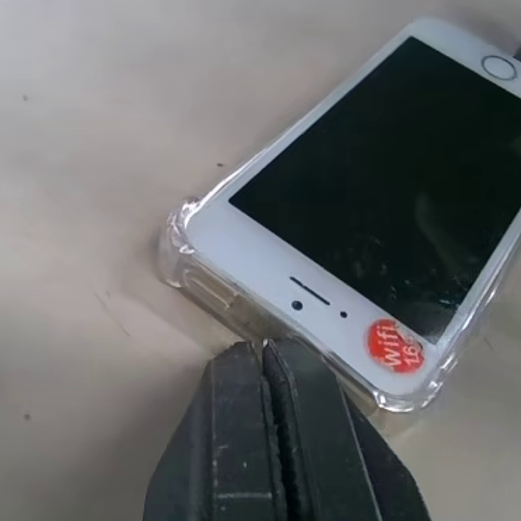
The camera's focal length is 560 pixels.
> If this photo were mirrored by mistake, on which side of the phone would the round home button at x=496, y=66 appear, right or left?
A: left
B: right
A
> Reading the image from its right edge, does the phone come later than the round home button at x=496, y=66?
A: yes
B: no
A
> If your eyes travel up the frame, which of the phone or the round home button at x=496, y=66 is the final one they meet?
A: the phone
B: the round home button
B
